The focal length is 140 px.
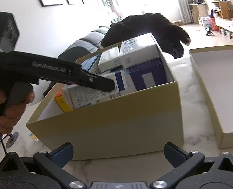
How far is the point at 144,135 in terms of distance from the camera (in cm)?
18.1

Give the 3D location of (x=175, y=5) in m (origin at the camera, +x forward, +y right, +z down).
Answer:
(3.563, 1.823, -2.882)

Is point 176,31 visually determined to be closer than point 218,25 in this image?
Yes

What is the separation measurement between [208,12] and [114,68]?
14.006 ft

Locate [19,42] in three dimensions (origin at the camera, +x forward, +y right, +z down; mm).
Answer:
(926, -799, -464)

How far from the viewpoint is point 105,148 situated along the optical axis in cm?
21.0

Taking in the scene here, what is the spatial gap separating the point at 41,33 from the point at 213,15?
3.50 meters

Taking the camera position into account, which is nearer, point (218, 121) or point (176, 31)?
point (218, 121)

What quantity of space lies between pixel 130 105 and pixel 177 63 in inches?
12.99

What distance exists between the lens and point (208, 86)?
27.0 centimetres

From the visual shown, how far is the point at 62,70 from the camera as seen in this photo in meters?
0.13

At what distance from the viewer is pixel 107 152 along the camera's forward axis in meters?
0.22

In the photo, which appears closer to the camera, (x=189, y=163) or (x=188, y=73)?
(x=189, y=163)

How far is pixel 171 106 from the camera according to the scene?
15.0 centimetres

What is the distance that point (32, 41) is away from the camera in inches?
42.34

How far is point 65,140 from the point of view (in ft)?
0.69

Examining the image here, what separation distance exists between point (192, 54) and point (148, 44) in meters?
0.18
